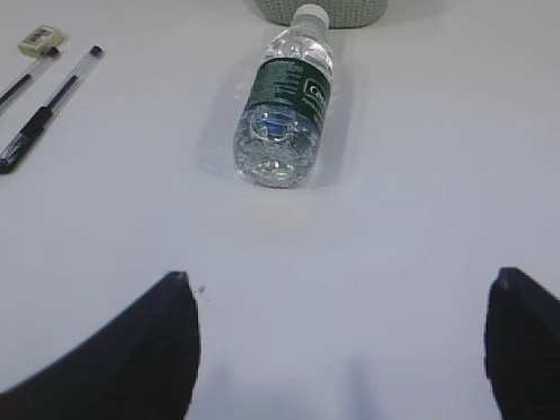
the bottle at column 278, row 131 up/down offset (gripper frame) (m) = down 0.060
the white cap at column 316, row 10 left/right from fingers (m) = left 0.013
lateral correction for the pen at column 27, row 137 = left
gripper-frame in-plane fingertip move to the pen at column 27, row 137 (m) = left 0.238, down 0.084
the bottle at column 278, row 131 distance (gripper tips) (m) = 0.268
